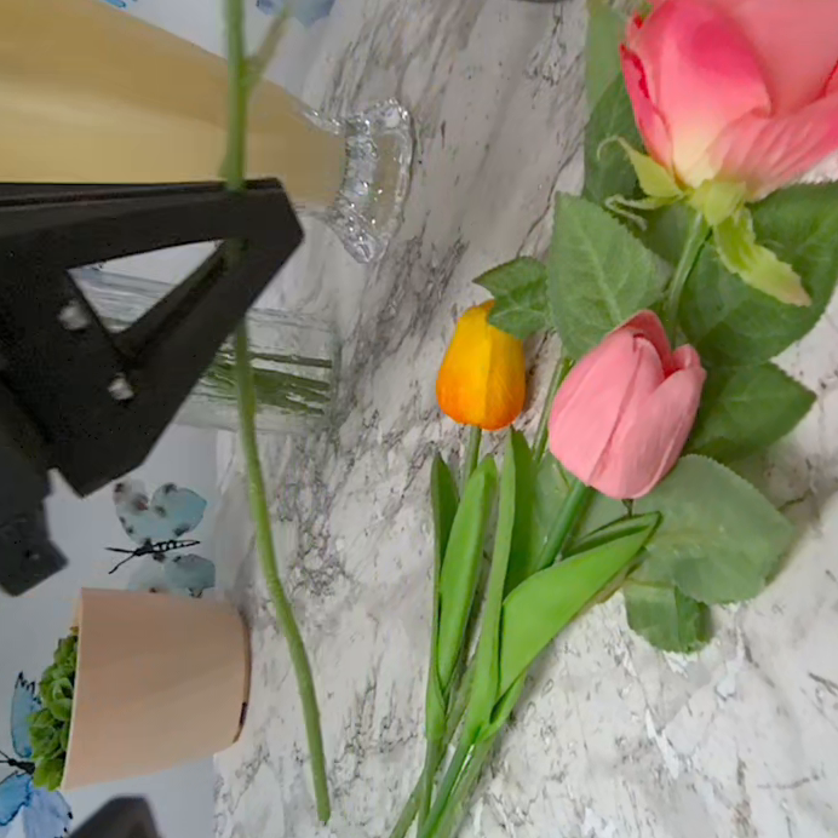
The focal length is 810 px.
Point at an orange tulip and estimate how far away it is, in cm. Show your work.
Location: (481, 367)
Edge pixels: (470, 426), (502, 331)
Apparent span = √((502 - 470)² + (426 - 331)²) = 100 px
Real span ≈ 3.5 cm
Depth = focal length × real span / apparent span = 810 × 3.5 / 100 = 28.4 cm
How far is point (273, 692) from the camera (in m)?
0.577
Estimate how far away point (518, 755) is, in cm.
30.2
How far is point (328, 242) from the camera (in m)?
0.573
